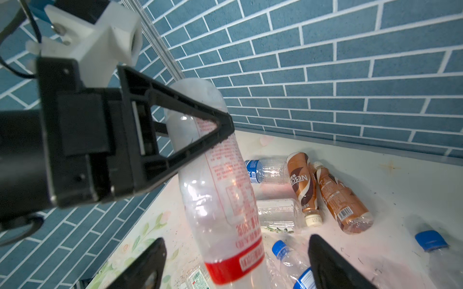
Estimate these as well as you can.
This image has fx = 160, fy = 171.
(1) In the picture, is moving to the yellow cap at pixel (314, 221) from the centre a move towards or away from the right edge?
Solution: towards
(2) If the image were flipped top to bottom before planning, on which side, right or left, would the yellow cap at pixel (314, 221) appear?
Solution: right
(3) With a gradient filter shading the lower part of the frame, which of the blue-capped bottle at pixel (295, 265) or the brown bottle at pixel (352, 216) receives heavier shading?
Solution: the blue-capped bottle
